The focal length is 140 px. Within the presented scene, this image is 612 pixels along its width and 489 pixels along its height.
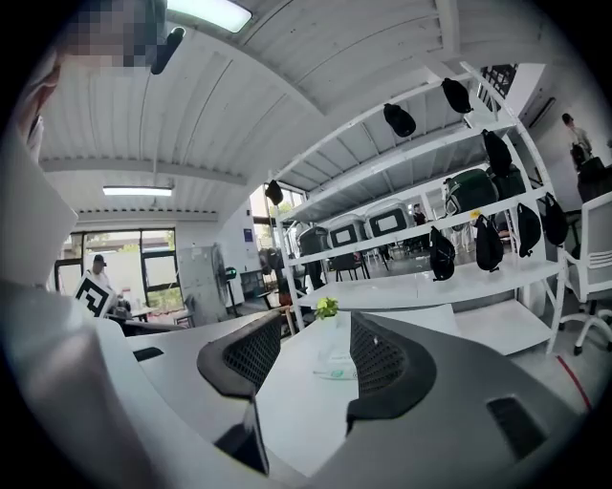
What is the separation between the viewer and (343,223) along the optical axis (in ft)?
3.60

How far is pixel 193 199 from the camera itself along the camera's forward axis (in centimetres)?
278.2

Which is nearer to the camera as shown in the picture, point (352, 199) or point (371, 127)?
point (371, 127)

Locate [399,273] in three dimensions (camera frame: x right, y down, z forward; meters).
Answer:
(1.833, 0.652, 2.742)

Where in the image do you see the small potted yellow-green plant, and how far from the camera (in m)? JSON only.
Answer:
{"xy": [327, 307], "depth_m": 0.617}

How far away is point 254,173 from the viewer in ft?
8.29

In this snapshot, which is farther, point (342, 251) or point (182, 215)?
point (182, 215)

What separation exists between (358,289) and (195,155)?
2.87 meters

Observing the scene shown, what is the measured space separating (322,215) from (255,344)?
152.4cm

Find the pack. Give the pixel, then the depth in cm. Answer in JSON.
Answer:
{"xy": [335, 368], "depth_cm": 31.9}

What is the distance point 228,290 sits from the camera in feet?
5.64

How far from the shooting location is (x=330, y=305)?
62.7 cm

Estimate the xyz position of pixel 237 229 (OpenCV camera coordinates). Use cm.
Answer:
(-236.1, -41.6, 425.8)

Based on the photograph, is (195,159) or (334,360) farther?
(195,159)

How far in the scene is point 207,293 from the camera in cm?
286.8

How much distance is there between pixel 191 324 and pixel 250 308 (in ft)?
4.53

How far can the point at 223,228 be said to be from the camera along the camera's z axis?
12.859 feet

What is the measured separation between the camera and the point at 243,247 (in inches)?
168.01

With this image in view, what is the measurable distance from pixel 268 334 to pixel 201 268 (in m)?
3.90
